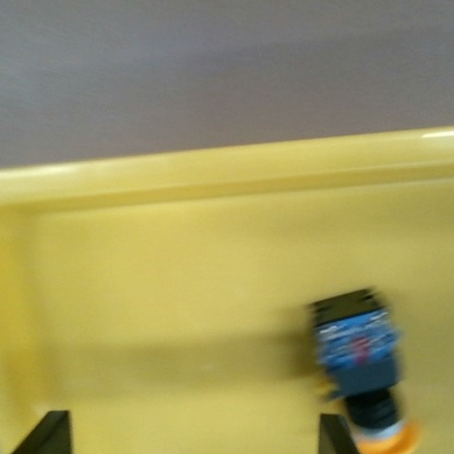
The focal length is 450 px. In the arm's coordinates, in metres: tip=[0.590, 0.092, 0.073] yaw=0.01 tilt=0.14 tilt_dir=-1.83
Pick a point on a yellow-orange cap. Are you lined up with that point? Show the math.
Yellow-orange cap: at (390, 446)
Spot straight below the gripper: (212, 343)
Gap right in the image ~ 0.086 m
Gap up in the image ~ -0.040 m
Image right, in the arm's axes = (cos(yaw), sin(yaw)) = (cos(0.01), sin(0.01)) = (1.000, 0.010)
Image up, in the arm's axes = (-sin(yaw), cos(yaw)) = (-0.010, 1.000)
Move = gap right * image right + gap up * image up = 0.086 * (1.000, 0.010) + (-0.040) * (-0.010, 1.000) = (0.086, -0.039) m
Target = tip + move = (0.590, 0.092) + (0.086, -0.039) = (0.676, 0.053) m
Distance to move = sqrt(0.086**2 + (-0.039)**2) = 0.094 m
Lined up (within 0.02 m)? 0.094 >= 0.02, so no
